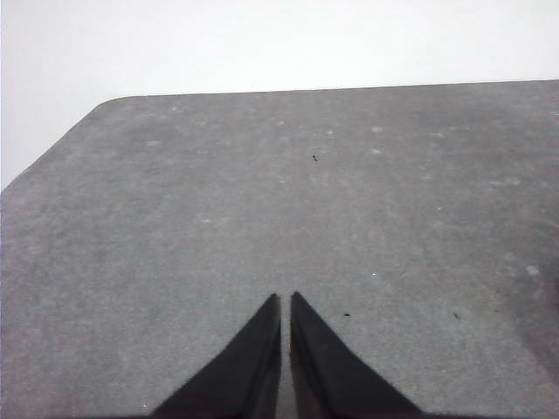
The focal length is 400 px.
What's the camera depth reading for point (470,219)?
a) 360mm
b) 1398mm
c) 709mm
a

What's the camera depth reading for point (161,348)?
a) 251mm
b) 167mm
a

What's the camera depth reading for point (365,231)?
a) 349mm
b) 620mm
a

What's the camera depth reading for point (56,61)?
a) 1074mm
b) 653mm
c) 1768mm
b

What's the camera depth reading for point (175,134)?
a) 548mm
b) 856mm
a

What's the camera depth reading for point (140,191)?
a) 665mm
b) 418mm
b

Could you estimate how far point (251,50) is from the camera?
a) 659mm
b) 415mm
a

